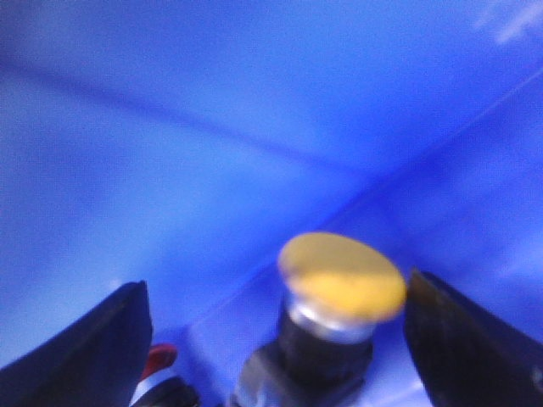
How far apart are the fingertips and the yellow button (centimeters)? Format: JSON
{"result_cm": 2.2}
